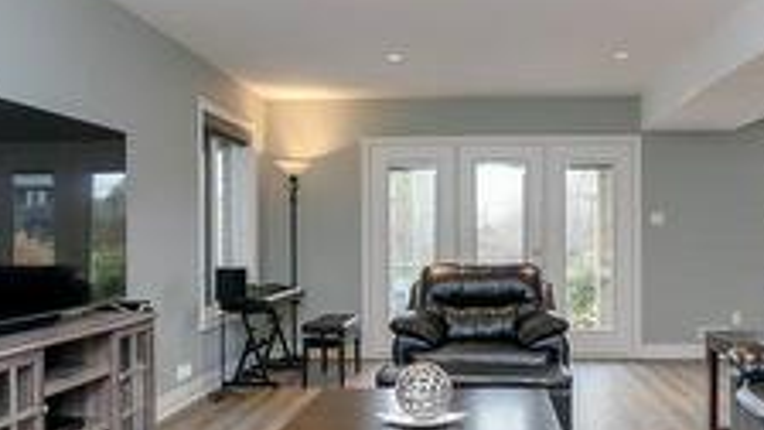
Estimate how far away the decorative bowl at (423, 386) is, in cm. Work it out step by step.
Endpoints: (393, 390), (453, 390)
True span ≈ 23.1 cm
Span in the image = 453 - 393 = 60 px
Focal length ≈ 830 px
Depth = focal length * true span / span in the image = 830 * 23.1 / 60 = 319.6 cm
